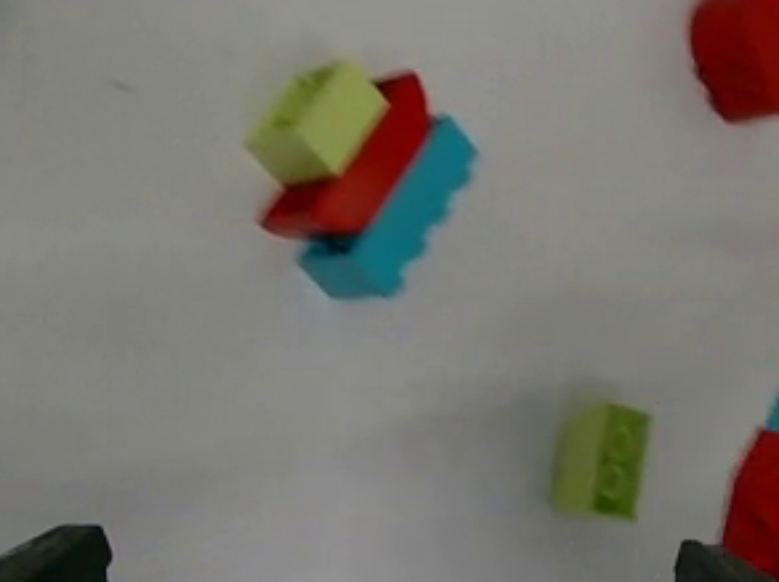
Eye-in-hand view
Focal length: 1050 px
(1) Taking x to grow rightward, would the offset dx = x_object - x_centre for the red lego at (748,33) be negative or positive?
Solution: positive
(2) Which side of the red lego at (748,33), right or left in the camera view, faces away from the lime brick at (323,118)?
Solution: right
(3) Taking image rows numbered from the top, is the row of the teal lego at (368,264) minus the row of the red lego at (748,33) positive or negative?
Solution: positive
